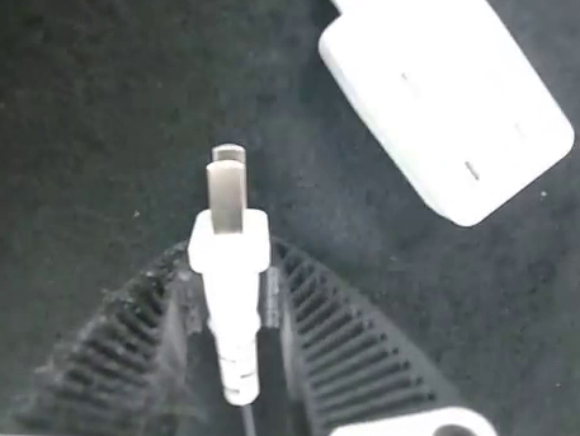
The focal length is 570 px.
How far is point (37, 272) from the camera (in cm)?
13.2
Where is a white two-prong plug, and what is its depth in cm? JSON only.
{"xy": [229, 229], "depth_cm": 11.7}
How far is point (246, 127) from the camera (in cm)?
13.0
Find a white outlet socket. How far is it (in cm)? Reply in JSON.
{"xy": [448, 89], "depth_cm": 11.6}
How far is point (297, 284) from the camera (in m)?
0.12
